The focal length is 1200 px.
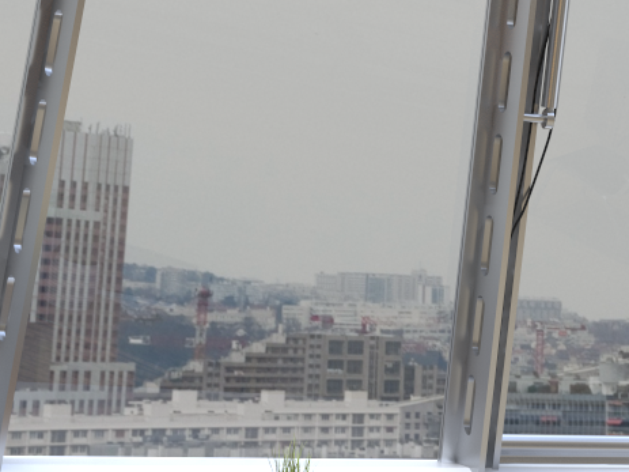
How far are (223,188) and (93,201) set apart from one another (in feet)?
1.46

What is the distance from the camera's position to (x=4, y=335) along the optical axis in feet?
13.8

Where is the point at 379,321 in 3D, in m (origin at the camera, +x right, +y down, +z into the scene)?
(0.24, 0.31, 4.47)

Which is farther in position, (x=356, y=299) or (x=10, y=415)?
(x=356, y=299)

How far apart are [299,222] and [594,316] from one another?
47.5 inches

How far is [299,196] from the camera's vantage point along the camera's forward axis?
4.33 metres

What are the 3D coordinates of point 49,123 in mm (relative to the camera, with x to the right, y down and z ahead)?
(-843, -364, 3933)

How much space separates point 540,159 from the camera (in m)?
4.43

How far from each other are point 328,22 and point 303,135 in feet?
1.34

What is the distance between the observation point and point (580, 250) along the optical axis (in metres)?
4.53

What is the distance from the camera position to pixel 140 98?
13.7 feet

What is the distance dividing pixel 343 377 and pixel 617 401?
3.59 ft

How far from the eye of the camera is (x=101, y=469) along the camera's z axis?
4.16 metres

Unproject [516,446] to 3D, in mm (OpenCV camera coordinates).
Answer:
(746, 773, 4459)

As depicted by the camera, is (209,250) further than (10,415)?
Yes

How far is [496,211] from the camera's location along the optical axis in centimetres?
423

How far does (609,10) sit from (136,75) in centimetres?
173

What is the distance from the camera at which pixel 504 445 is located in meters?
4.45

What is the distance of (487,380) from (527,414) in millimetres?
474

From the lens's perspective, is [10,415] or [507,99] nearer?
[10,415]

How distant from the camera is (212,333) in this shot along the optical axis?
439 cm
